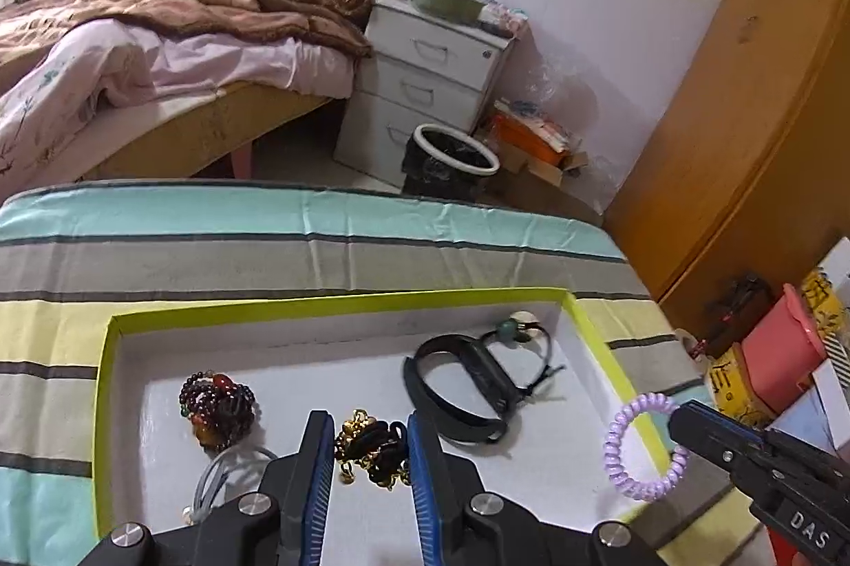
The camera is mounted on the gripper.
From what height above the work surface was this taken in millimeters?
The camera is at 183 millimetres.
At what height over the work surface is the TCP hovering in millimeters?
The tips are 67 millimetres up.
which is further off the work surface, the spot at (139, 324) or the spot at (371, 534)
The spot at (139, 324) is higher.
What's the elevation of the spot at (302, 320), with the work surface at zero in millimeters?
Its height is 19 millimetres.
